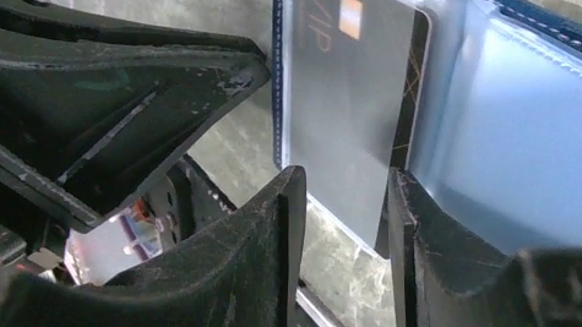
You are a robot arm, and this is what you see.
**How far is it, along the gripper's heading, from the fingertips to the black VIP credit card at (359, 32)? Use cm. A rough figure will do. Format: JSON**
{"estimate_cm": 3}

